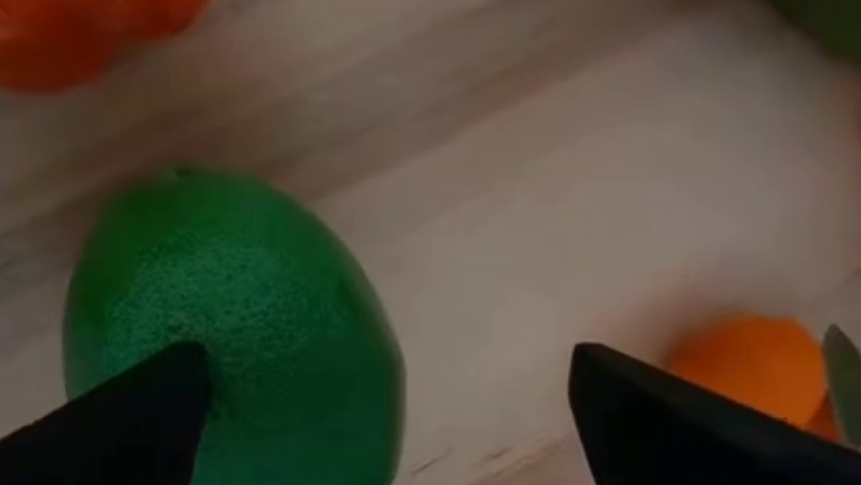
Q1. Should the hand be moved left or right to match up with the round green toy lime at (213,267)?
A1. Hmm, left.

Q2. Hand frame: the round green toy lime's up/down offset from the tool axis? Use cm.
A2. A correction of 1.7 cm up.

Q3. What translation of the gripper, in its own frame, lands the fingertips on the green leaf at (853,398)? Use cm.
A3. Measured from the fingertips in the gripper's own frame, the green leaf at (853,398) lies 14.0 cm right, 4.7 cm down and 6.8 cm forward.

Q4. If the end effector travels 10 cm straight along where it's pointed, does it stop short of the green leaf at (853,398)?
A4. No.

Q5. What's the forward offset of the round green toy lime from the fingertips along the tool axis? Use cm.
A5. The round green toy lime is 0.5 cm ahead.

